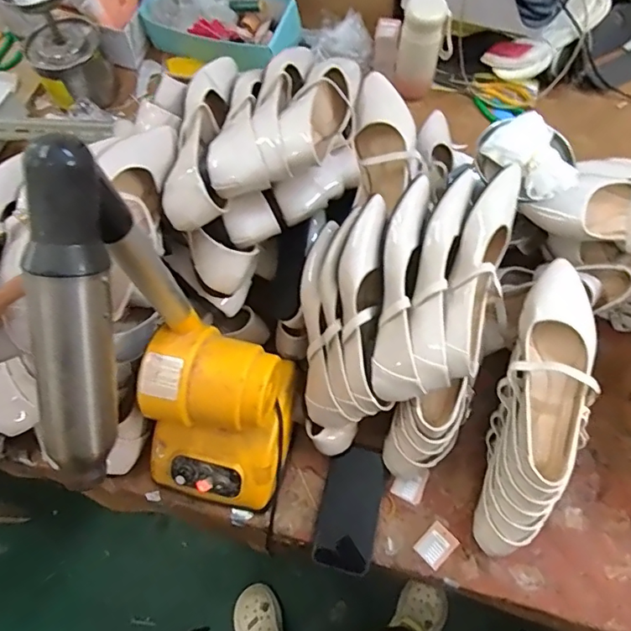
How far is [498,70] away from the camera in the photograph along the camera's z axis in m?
0.949

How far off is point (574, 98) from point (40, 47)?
3.303 ft

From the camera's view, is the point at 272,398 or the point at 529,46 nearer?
the point at 272,398

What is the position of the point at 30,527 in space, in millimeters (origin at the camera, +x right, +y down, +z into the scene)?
(-779, 579, 1360)

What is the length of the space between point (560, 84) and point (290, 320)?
28.66 inches

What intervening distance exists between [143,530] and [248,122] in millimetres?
1194

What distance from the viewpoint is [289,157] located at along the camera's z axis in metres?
0.559

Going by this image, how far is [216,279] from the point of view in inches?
24.36

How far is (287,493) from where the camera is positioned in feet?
2.329

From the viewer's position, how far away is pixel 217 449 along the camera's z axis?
66.5 centimetres

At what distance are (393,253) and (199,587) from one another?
1134 mm

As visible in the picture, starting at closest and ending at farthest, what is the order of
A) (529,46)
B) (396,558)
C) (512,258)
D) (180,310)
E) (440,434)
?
1. (180,310)
2. (440,434)
3. (396,558)
4. (512,258)
5. (529,46)

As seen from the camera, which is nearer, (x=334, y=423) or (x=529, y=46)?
(x=334, y=423)

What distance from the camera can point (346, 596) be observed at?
1269 millimetres

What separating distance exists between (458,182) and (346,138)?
0.571ft

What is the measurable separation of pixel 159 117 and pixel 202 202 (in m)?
0.138

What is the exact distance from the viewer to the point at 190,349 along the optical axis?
58.2 centimetres

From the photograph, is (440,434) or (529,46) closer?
(440,434)

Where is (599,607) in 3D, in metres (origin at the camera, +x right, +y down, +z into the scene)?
(0.362, 0.373, 0.634)

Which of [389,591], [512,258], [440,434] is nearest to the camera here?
[440,434]

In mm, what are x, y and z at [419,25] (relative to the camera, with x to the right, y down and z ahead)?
(175, -485, 832)

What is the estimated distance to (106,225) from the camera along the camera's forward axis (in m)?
0.377

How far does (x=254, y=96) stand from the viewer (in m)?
0.605
